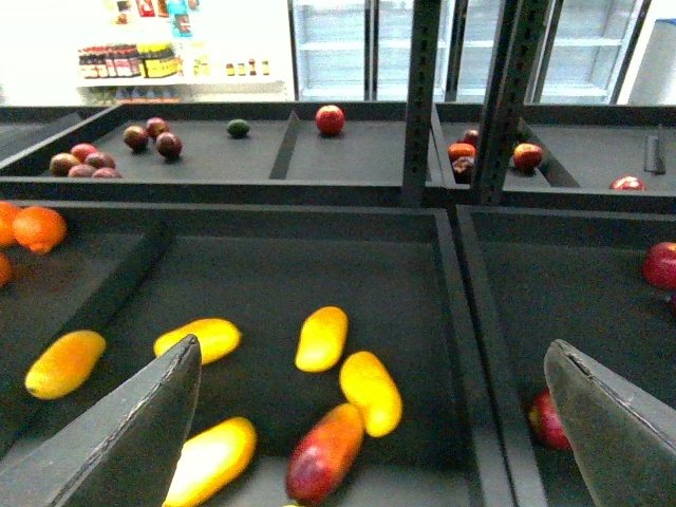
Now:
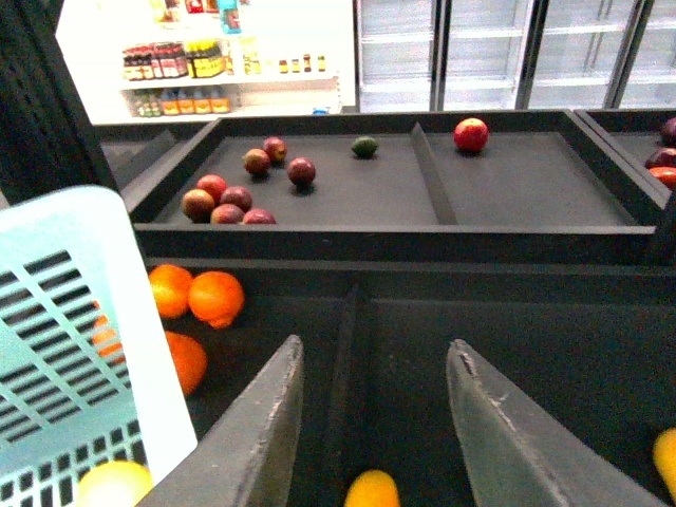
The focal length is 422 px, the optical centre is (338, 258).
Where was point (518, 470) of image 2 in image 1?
on the gripper
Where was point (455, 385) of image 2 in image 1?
on the gripper
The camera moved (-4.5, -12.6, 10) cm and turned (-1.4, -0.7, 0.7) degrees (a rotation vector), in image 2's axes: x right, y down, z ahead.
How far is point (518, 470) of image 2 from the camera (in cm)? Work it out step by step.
Match in image 1: it moves with the camera, so can't triangulate
Estimated depth ≈ 6.2 cm
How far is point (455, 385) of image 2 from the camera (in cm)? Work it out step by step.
Match in image 1: it moves with the camera, so can't triangulate
Estimated depth ≈ 9.1 cm
